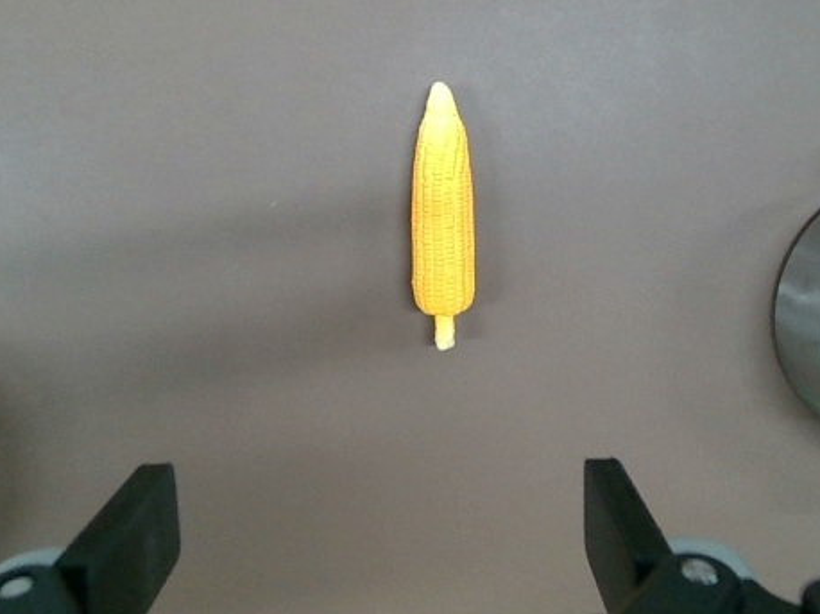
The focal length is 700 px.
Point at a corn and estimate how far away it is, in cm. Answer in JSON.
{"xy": [443, 169], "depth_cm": 52.7}
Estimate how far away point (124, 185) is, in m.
0.566
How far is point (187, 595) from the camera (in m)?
0.605
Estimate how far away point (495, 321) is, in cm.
58.0
